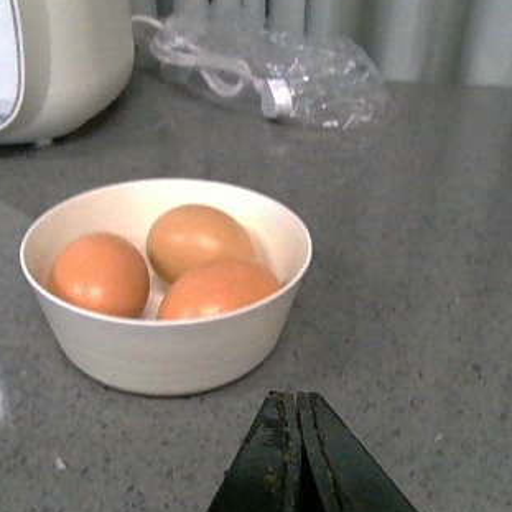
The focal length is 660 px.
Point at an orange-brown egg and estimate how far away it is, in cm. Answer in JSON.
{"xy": [193, 234], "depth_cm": 29.2}
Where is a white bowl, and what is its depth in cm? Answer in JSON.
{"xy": [145, 354], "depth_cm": 23.7}
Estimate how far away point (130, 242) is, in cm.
29.6
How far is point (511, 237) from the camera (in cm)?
38.5
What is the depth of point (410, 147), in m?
0.516
